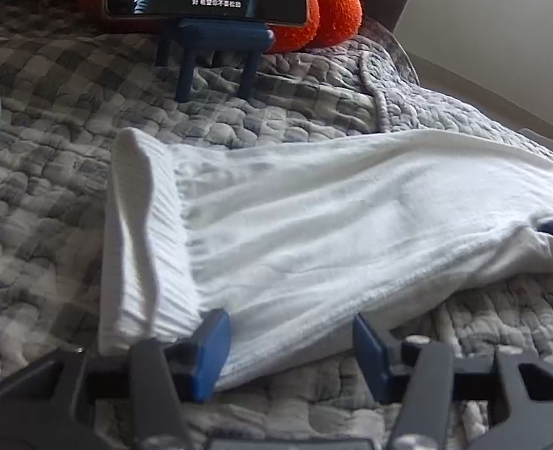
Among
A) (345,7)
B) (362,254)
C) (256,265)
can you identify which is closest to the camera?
(256,265)

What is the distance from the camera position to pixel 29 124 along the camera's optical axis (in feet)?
0.750

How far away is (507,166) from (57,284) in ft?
1.097

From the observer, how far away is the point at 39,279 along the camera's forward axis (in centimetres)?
15.7

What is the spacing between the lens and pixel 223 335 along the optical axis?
129 mm

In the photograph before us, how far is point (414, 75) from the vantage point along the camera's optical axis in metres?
0.661

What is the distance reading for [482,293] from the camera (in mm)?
203

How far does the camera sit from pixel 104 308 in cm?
13.4

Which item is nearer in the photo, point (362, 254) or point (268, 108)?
point (362, 254)

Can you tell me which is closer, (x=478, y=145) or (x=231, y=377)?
(x=231, y=377)

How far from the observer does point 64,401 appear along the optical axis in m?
0.069

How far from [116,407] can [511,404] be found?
11.6 centimetres

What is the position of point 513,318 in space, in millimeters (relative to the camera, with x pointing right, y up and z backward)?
(121, -48, -192)

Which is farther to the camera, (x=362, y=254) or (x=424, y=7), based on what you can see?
(x=424, y=7)

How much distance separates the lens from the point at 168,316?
13.7cm

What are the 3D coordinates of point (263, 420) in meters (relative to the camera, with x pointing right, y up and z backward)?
(-0.005, -0.069, -0.140)

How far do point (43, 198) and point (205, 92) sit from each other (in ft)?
0.501

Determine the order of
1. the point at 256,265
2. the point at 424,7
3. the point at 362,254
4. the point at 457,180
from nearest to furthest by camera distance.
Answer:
the point at 256,265
the point at 362,254
the point at 457,180
the point at 424,7

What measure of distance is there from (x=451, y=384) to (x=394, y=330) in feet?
0.339

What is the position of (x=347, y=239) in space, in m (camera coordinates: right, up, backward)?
(0.035, -0.007, -0.208)

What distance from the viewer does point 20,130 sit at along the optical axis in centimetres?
22.1

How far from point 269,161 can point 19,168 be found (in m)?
0.139

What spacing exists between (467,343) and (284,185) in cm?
12.1
